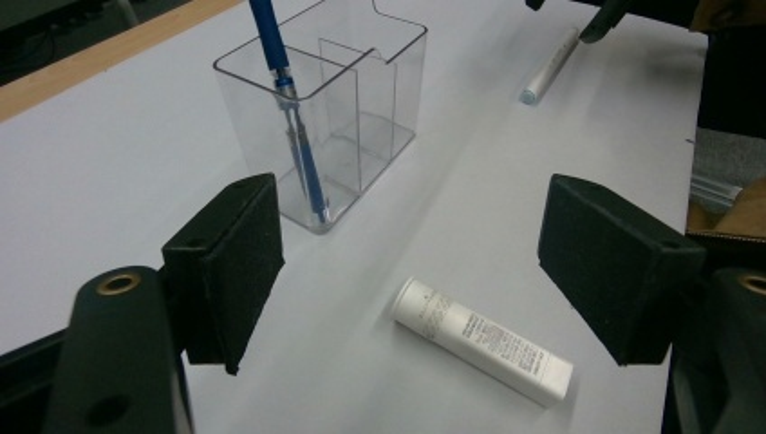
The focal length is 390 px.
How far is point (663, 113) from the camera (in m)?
0.346
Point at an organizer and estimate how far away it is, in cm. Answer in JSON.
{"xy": [362, 109], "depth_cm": 22.3}
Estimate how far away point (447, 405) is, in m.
0.189
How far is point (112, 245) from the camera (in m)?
0.250
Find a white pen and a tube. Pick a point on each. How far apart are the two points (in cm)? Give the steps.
White pen: at (550, 69), depth ~ 36.7 cm
Tube: at (485, 340), depth ~ 18.9 cm
Gap in the image plane ~ 22.7 cm
Depth gap = 36.7 - 18.9 = 17.8 cm
Total distance = sqrt(gap in the image plane**2 + depth gap**2) = sqrt(22.7**2 + 17.8**2) = 28.8 cm
